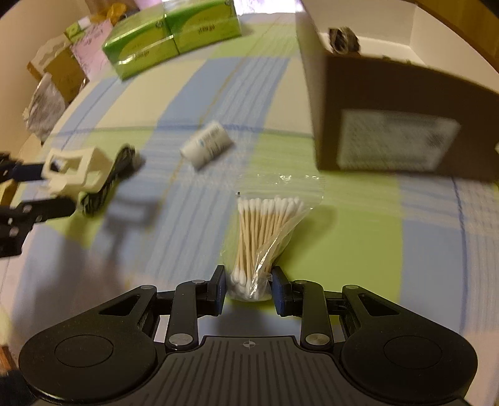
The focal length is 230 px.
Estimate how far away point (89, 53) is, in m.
0.728
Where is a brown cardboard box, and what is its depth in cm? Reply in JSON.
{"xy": [390, 131], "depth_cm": 14.0}
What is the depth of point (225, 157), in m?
0.225
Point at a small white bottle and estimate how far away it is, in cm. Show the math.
Pixel: (207, 148)
Opposite edges: (186, 160), (225, 130)
Apparent size = sqrt((225 - 186)^2 + (160 - 130)^2) = 49 px
Actual size: about 4.6 cm
Distance from the camera = focal length * actual size / apparent size = 230 * 4.6 / 49 = 21.6 cm
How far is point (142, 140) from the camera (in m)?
0.263
